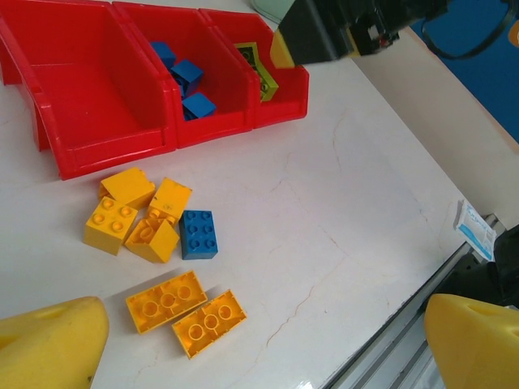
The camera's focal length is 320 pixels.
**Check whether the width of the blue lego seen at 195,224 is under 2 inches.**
Yep

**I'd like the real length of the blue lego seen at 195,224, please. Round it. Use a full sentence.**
End to end, the blue lego seen at 195,224 spans about 2 inches.

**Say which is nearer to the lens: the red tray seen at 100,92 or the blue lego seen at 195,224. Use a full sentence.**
In this photo, of the red tray seen at 100,92 and the blue lego seen at 195,224, the one closer to the camera is the blue lego.

